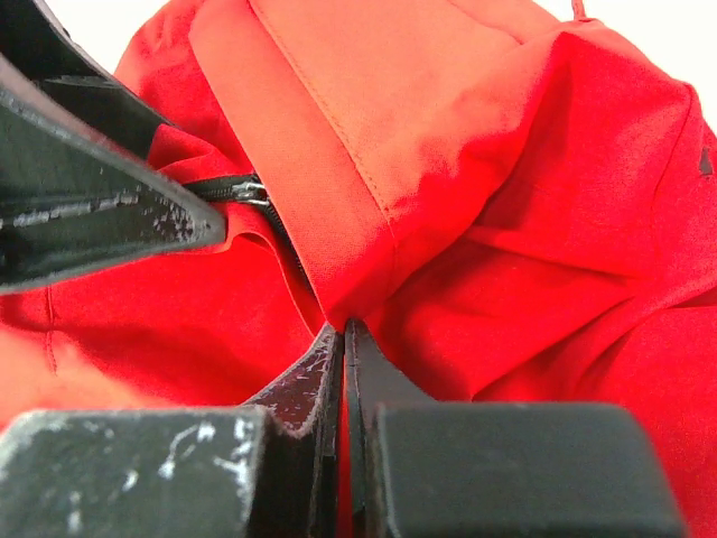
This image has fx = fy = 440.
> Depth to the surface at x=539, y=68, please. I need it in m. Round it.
It's 0.15 m away.
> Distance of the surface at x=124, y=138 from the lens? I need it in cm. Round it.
20 cm or so.
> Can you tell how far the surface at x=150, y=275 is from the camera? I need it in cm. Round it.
It's about 19 cm away.
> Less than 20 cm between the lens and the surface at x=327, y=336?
Yes
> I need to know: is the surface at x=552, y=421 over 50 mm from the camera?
No
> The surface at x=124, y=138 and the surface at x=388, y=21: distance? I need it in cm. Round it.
It's about 13 cm.
